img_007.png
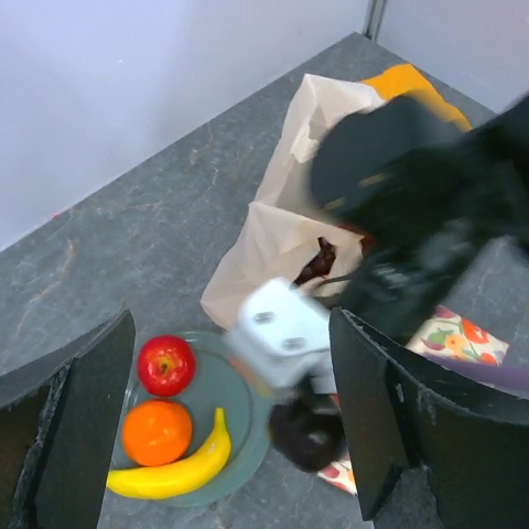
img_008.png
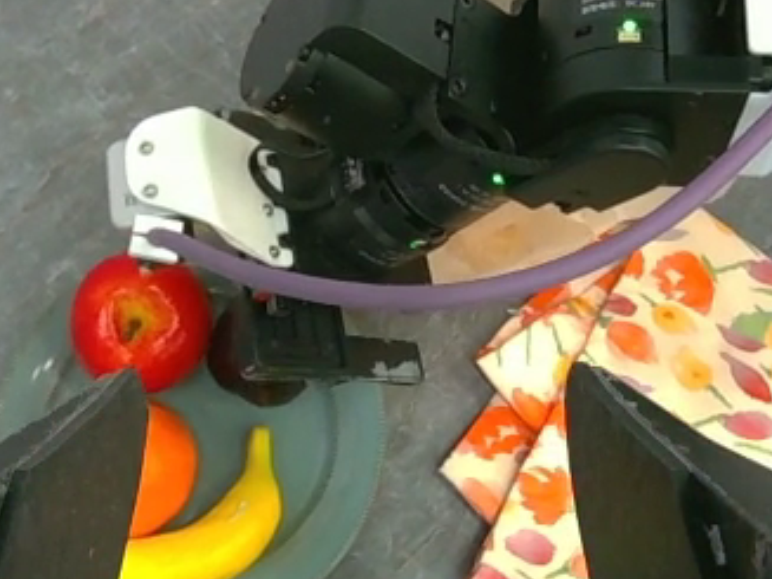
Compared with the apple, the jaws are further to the right in the image.
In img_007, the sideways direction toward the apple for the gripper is left.
